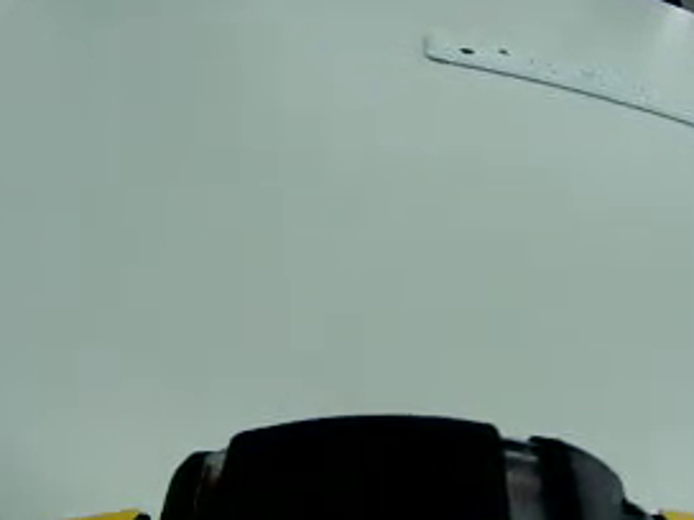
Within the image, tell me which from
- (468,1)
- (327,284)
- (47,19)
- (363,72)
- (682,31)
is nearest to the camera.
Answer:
(327,284)

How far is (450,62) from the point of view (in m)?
0.36

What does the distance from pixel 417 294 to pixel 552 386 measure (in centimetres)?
5.8

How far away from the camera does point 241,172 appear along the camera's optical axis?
23.5 centimetres

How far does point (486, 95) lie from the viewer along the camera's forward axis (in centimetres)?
32.3

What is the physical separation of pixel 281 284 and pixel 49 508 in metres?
0.11

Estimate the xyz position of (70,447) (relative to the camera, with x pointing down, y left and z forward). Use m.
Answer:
(0.053, 0.083, 0.136)

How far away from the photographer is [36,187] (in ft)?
0.71

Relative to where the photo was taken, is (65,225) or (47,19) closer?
(65,225)

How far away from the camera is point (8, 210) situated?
0.20 metres

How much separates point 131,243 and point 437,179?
13.9 centimetres

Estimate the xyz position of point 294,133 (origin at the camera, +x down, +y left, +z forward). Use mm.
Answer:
(-63, 27, 264)

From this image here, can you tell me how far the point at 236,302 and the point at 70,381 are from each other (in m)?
0.06

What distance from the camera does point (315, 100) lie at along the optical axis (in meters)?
0.29

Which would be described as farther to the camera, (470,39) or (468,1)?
(468,1)

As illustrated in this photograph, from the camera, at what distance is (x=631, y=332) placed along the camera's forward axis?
0.19 metres

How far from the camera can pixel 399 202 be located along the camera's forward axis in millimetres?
231

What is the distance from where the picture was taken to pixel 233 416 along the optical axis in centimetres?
15.1

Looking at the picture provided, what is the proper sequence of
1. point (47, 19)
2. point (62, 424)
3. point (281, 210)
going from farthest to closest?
1. point (47, 19)
2. point (281, 210)
3. point (62, 424)

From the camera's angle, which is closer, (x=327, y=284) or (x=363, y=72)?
(x=327, y=284)

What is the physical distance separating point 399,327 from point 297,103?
158 mm

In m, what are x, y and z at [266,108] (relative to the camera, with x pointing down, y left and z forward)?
(-0.081, 0.045, 0.280)

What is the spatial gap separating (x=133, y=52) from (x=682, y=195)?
362 millimetres
